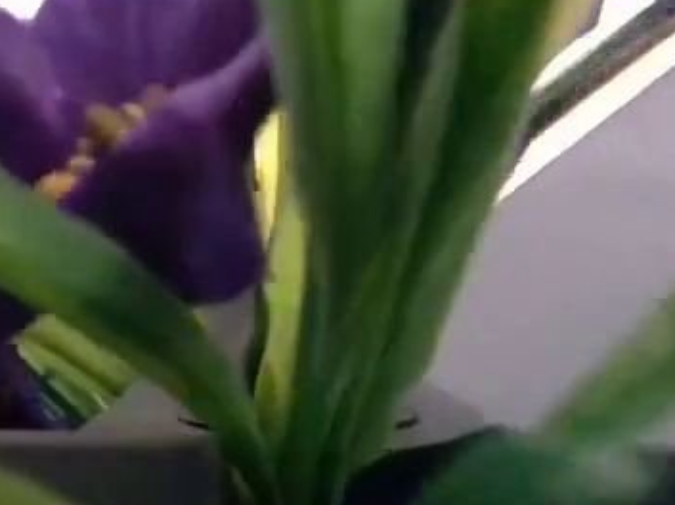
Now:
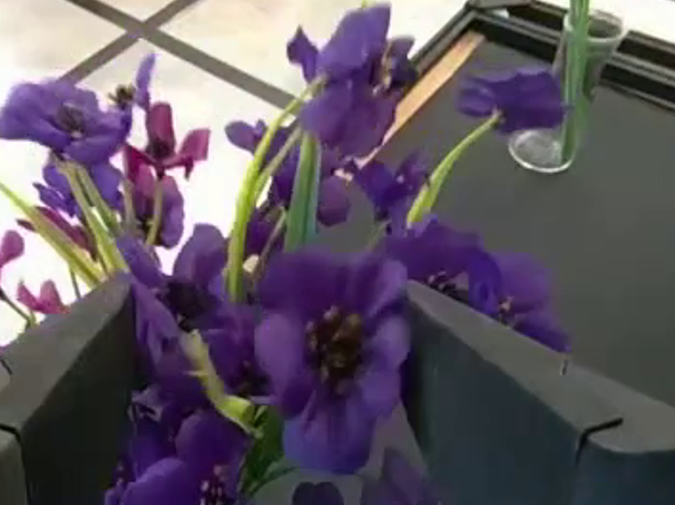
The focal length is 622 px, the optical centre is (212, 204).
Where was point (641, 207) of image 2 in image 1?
out of view
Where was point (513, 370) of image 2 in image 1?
on the gripper
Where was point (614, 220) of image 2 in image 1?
out of view
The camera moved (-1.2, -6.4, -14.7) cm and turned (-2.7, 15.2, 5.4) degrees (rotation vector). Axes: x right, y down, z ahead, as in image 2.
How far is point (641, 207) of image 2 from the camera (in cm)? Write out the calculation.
In image 1: out of view, so can't triangulate
Depth by eye ≈ 54.5 cm
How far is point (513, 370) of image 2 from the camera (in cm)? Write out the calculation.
In image 1: it moves with the camera, so can't triangulate
Depth by eye ≈ 7.2 cm
